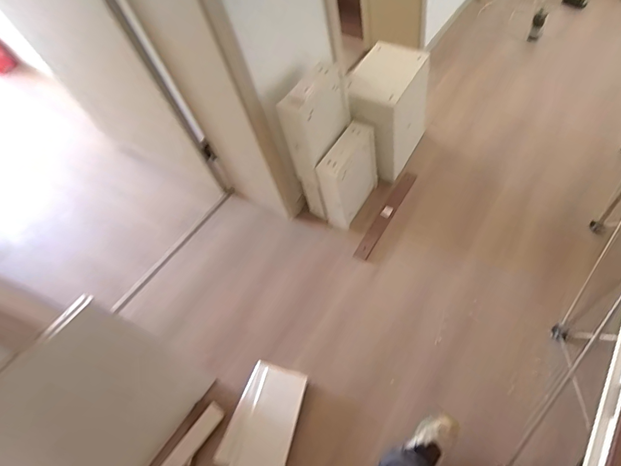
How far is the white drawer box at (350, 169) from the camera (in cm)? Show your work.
Endpoints: (373, 130), (323, 207)
Physical size ≈ 39.6 cm
Apparent size = √((373 − 323)² + (207 − 130)²) = 92 px
Focal length ≈ 390 px
Depth = focal length × physical size ÷ apparent size = 390 × 39.6 ÷ 92 = 167.9 cm
